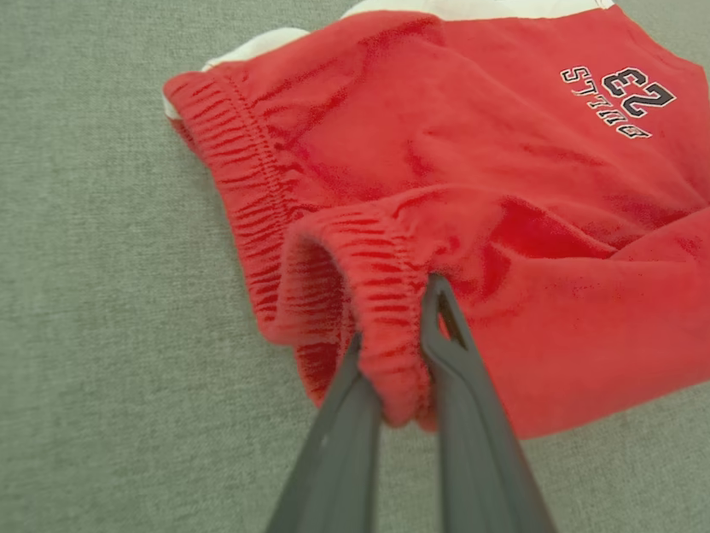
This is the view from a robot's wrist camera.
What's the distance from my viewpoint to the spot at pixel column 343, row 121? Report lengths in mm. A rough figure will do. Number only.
162
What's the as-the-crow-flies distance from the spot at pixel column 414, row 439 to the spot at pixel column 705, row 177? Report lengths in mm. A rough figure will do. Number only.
216
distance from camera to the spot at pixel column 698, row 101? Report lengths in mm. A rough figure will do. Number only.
225
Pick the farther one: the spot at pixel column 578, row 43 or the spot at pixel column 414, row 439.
spot at pixel column 578, row 43
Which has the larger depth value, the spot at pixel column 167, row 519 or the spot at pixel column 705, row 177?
spot at pixel column 705, row 177
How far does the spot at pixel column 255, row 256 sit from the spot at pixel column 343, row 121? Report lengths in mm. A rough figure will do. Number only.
65
